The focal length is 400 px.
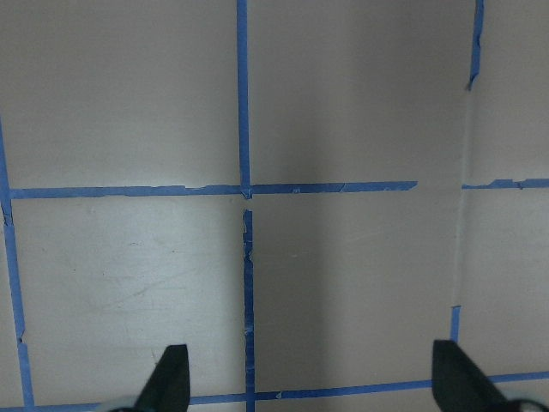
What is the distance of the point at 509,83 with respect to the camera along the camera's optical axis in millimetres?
426

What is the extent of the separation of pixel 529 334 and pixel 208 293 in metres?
0.39

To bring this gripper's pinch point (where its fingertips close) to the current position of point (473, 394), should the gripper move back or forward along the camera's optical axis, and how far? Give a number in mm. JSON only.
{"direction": "back", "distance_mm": 47}

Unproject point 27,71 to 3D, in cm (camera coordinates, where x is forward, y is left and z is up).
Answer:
(37.8, 23.9, 12.8)

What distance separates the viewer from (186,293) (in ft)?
1.41

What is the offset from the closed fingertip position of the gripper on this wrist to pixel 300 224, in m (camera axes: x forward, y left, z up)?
(0.268, -0.012, 0.038)

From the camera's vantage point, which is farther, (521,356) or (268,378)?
(521,356)

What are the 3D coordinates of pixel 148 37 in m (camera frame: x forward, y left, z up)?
(0.383, 0.125, 0.162)

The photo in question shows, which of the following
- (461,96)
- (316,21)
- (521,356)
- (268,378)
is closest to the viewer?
(316,21)

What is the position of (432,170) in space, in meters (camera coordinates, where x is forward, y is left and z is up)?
(0.434, -0.169, 0.038)

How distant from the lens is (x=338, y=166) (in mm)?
422

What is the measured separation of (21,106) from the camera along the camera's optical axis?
38.2 cm

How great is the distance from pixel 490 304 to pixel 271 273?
0.864 ft

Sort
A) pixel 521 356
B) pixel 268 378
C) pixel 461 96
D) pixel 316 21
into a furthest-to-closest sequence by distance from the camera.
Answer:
pixel 521 356
pixel 268 378
pixel 461 96
pixel 316 21

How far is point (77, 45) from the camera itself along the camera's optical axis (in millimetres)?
378

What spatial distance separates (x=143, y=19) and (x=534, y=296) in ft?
1.74

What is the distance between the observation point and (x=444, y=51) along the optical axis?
41.3 centimetres

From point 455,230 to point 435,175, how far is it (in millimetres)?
69

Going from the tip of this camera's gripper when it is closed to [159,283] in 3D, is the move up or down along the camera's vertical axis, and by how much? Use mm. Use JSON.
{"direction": "down", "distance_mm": 25}

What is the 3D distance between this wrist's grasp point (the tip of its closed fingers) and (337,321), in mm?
306

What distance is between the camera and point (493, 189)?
0.44 meters

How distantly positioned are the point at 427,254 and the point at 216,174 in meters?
0.25

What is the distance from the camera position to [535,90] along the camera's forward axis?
430 mm

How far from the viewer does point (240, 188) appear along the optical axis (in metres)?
0.42

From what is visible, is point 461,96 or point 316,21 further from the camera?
point 461,96

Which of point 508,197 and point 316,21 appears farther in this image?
point 508,197

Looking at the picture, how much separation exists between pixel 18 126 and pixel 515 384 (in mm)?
632
